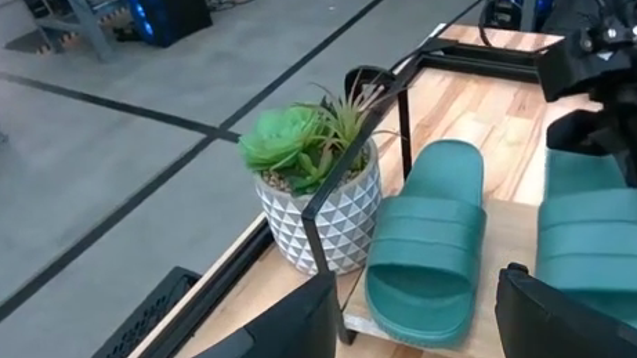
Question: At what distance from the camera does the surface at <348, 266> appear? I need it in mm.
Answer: Around 489 mm.

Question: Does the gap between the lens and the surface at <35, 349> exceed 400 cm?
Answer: No

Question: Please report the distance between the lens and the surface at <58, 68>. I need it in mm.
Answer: The camera is 3506 mm from the surface at <58, 68>.

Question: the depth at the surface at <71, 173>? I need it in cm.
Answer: About 242.4 cm from the camera.

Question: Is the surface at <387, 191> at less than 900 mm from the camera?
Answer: Yes

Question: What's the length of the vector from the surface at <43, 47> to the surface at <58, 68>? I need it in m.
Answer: 0.517 m

